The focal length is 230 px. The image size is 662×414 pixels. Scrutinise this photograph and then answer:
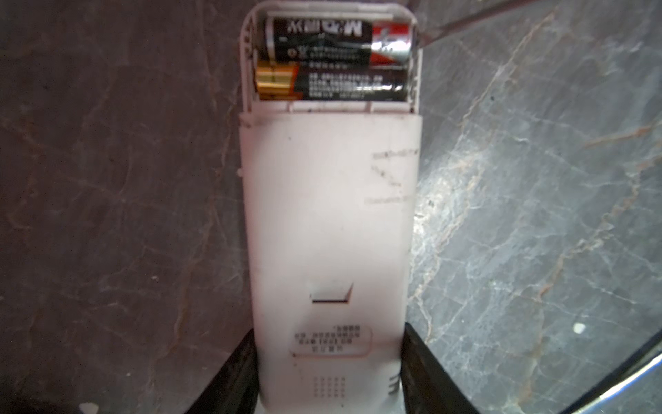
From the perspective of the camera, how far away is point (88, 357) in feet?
0.328

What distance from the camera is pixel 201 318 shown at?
0.096m

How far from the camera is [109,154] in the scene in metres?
0.083

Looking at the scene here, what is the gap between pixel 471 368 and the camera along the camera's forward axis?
0.330 ft

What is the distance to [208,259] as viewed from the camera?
91mm

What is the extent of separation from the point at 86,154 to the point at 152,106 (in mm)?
30

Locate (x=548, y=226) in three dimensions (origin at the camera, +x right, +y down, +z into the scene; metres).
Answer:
(0.083, 0.007, 0.088)

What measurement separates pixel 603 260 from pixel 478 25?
0.096 metres

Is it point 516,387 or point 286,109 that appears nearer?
point 286,109

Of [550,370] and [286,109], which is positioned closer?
[286,109]

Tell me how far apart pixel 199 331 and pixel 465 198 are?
0.117 meters

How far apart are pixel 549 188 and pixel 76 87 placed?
16.9 centimetres

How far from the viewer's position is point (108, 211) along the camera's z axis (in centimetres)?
8.7

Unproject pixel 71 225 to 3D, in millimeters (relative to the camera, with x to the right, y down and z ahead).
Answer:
(-97, 7, 88)

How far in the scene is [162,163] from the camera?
8.3 centimetres

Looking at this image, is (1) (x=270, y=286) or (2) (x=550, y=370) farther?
(2) (x=550, y=370)

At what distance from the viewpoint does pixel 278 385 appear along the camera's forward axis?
0.080m

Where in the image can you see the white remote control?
(329,233)
